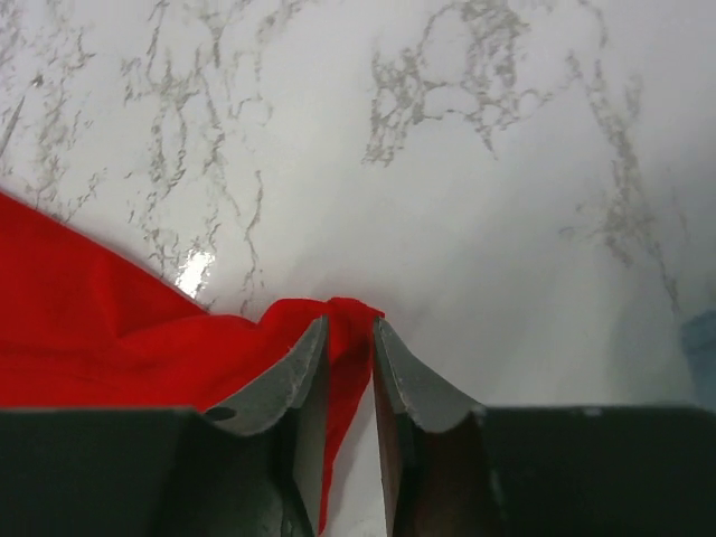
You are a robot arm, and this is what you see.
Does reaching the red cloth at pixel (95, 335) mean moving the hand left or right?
For the red cloth at pixel (95, 335), it's left.
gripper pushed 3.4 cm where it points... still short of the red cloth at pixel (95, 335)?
No.
